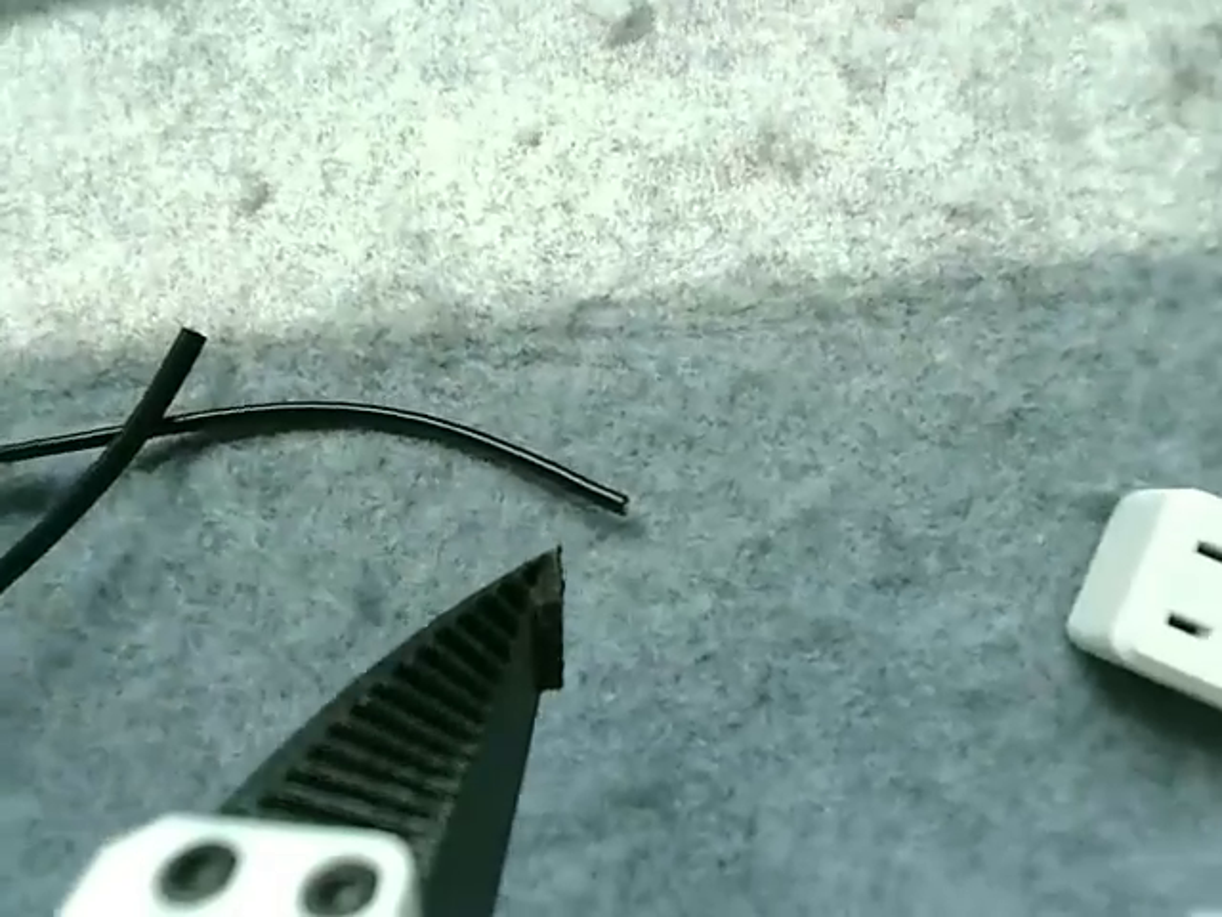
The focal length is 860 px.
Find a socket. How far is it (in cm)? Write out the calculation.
Location: (1156, 598)
Opposite edges: (1143, 490), (1143, 675)
Size in pixels = 675 - 490 = 185 px
Physical size ≈ 2.9 cm
Distance = focal length · physical size / size in pixels = 860 · 2.9 / 185 = 13.5 cm
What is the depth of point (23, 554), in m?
0.160
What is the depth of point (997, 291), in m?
0.158
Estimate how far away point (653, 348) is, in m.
0.165
